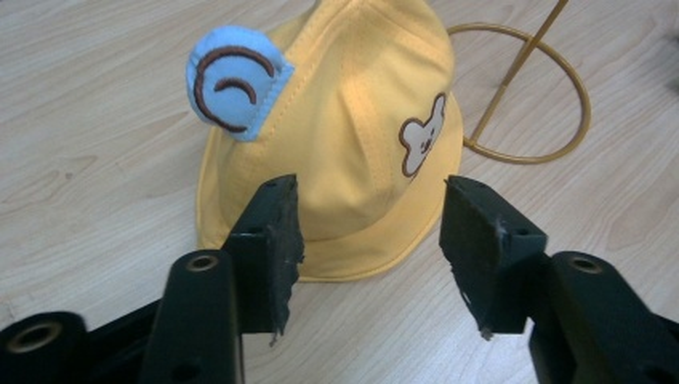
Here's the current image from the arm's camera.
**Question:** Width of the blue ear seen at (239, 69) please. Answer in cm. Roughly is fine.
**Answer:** 4 centimetres

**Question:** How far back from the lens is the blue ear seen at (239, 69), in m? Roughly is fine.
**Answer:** 0.14 metres

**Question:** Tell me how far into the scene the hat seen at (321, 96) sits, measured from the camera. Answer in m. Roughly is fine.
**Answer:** 0.16 metres

